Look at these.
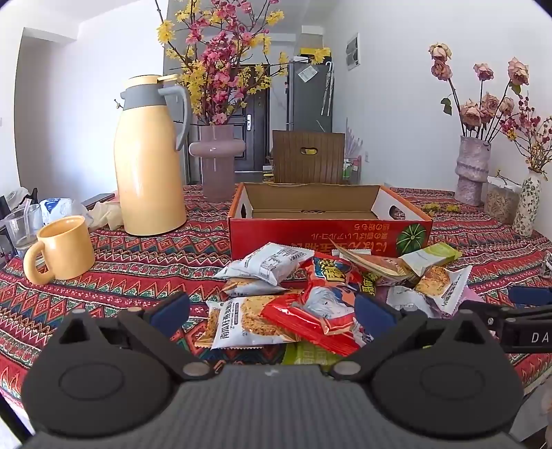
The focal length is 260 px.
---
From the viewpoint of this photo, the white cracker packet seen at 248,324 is 21.6 centimetres away.
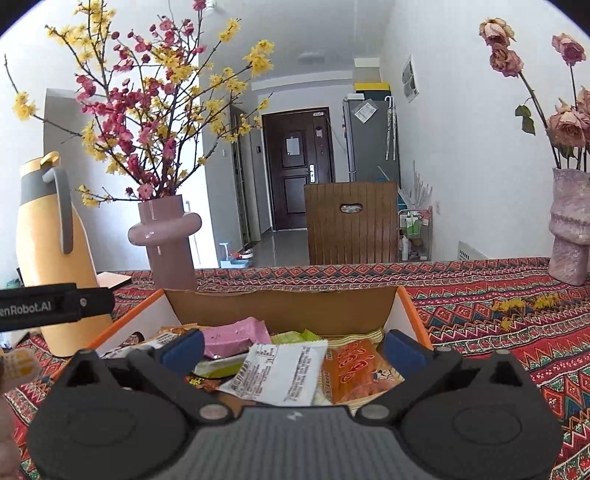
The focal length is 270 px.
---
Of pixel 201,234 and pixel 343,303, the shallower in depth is pixel 343,303.
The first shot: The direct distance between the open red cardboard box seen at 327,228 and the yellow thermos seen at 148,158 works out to 33.4 centimetres.
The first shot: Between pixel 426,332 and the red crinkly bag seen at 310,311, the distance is 12.7 centimetres.
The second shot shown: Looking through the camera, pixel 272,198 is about 474.4 centimetres away.
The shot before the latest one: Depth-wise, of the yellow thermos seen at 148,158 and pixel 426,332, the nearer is pixel 426,332.
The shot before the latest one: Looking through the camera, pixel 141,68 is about 222.0 centimetres away.
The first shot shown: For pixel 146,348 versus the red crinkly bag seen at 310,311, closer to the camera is pixel 146,348.
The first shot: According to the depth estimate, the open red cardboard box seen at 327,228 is 36.1 centimetres from the camera.
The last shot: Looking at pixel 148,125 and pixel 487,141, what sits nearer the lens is pixel 148,125.
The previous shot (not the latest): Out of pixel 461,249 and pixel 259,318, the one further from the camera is pixel 461,249.
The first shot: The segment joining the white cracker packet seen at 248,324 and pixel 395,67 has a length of 184.2 centimetres.
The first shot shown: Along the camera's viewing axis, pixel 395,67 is 134.1 centimetres out.
